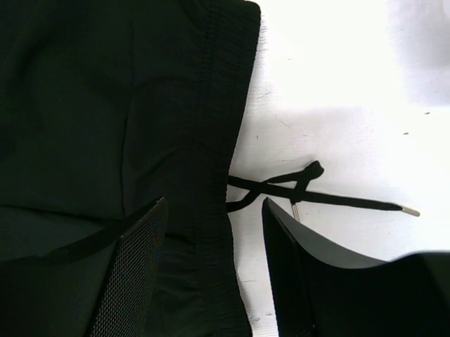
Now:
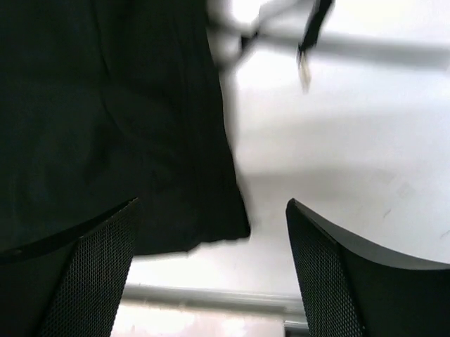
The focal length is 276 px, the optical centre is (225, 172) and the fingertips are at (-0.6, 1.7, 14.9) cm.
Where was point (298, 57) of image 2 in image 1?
[291, 209]
